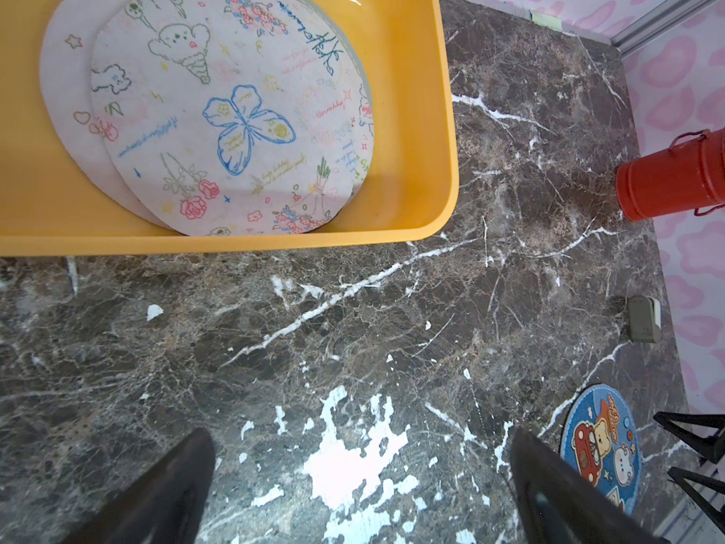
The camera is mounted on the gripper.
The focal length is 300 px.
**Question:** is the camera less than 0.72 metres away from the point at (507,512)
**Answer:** Yes.

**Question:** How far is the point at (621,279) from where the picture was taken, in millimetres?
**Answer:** Looks like 470 millimetres.

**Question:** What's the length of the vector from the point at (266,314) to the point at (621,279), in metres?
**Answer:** Best guess: 0.528 metres.

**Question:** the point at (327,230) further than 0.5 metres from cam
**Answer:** No.

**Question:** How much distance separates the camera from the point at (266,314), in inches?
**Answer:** The depth is 9.4 inches.

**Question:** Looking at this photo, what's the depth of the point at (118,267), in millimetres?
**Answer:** It's 200 millimetres away.

